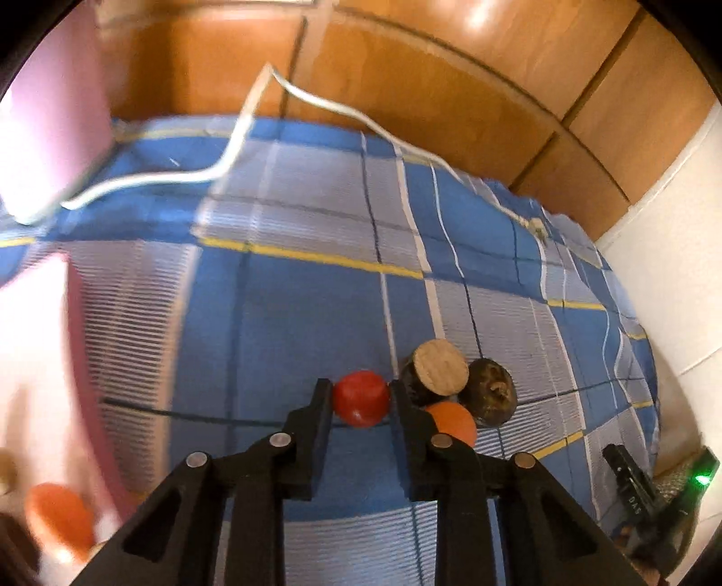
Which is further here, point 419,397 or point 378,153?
point 378,153

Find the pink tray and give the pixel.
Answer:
[41, 361]

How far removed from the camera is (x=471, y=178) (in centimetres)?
36.1

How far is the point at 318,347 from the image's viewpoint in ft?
0.52

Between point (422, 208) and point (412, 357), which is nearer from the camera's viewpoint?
point (412, 357)

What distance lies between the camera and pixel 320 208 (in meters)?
0.21

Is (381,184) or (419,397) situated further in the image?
(381,184)

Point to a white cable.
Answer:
(316, 97)

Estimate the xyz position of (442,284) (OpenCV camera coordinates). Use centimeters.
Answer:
(6.9, -2.5, 22.0)

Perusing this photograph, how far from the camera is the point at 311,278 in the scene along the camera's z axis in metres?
0.18

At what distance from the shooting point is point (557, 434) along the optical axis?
0.19 m

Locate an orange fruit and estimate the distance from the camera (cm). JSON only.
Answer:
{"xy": [452, 422], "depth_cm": 12.6}

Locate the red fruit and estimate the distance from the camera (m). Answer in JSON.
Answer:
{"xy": [361, 405], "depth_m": 0.111}

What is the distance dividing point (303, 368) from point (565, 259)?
0.45 meters

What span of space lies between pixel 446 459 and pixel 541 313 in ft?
0.87

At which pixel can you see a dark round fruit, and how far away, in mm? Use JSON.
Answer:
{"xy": [490, 398], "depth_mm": 155}

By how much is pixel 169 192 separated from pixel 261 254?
0.342ft

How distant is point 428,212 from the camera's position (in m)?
0.26

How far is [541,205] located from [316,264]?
497mm

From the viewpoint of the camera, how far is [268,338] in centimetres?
15.0

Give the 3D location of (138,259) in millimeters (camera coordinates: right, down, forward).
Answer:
(-144, -36, 137)

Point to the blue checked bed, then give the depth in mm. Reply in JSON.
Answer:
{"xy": [280, 325], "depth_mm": 156}

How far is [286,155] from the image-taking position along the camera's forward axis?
0.771 ft
